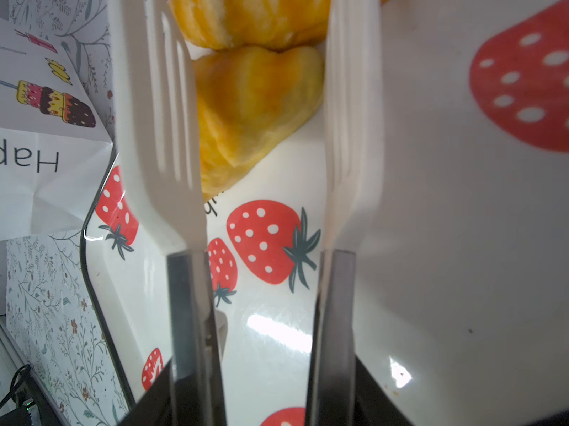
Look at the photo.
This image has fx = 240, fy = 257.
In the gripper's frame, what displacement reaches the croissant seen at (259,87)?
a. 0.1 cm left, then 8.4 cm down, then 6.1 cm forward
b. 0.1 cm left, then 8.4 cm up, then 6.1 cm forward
b
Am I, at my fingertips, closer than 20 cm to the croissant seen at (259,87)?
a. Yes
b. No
a
